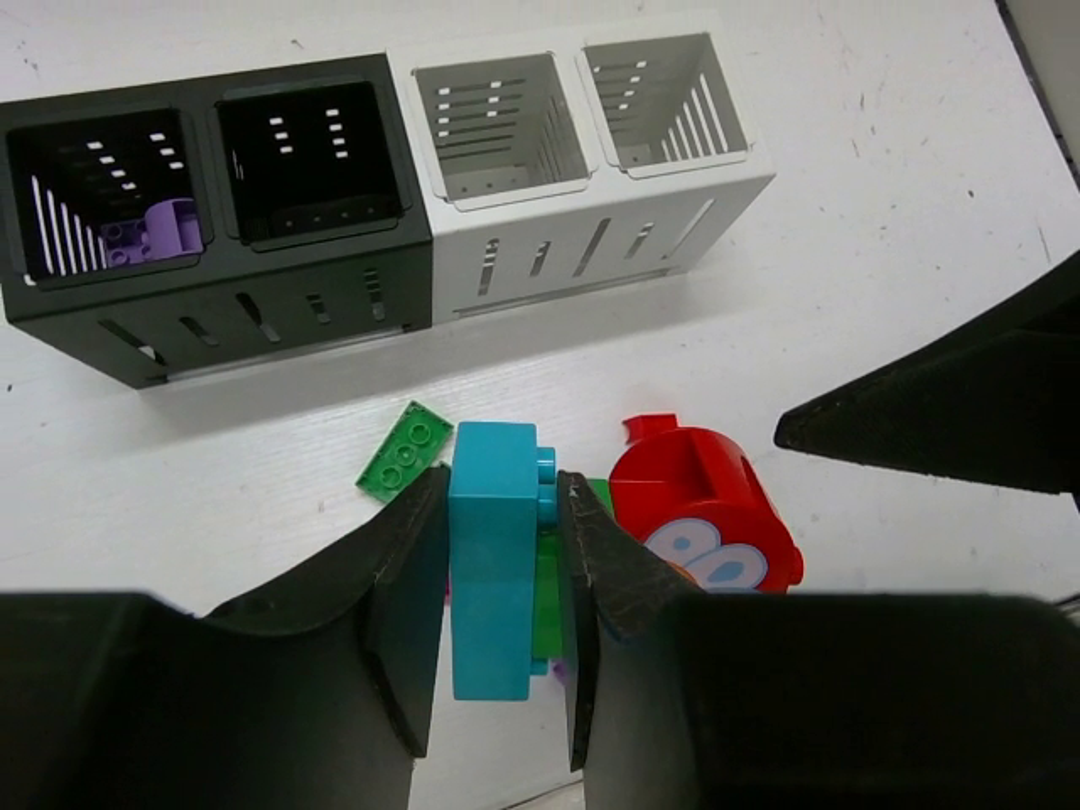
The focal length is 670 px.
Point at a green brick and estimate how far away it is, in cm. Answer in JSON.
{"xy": [422, 431], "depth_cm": 42.1}
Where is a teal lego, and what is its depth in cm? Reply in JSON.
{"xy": [500, 476], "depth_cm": 14.3}
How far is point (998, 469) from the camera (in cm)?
17.7
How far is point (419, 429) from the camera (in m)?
0.420
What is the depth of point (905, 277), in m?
0.504
